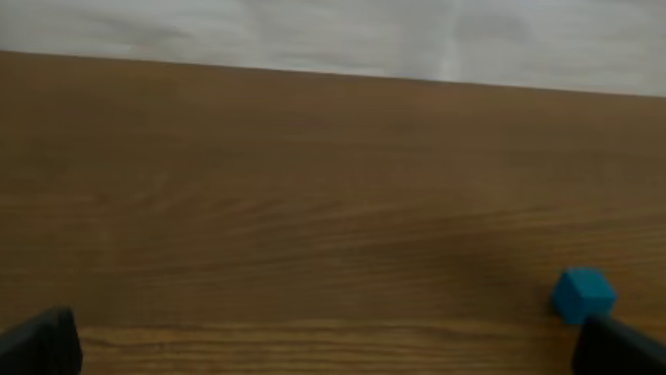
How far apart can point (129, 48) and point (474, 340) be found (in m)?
0.49

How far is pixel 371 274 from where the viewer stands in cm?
36.6

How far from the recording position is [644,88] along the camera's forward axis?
0.72 m

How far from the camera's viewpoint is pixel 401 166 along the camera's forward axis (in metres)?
0.49

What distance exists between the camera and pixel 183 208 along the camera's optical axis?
0.39m

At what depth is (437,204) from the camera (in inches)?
17.59

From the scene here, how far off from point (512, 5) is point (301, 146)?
0.34 m

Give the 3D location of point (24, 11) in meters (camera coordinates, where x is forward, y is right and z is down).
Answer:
(0.542, -0.338, -0.192)

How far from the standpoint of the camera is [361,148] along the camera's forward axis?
502 mm

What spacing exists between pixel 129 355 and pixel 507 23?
56.4cm

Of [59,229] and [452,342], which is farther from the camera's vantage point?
[59,229]

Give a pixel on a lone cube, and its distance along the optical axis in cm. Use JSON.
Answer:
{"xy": [585, 294], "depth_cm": 34.5}

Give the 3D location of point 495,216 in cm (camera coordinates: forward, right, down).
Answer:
(44.3, 13.8, 2.4)

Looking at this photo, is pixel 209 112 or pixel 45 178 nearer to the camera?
pixel 45 178

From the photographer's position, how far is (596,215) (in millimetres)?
466

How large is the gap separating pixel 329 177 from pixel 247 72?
224 mm

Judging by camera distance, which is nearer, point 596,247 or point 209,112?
point 596,247

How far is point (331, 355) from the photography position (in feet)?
1.01
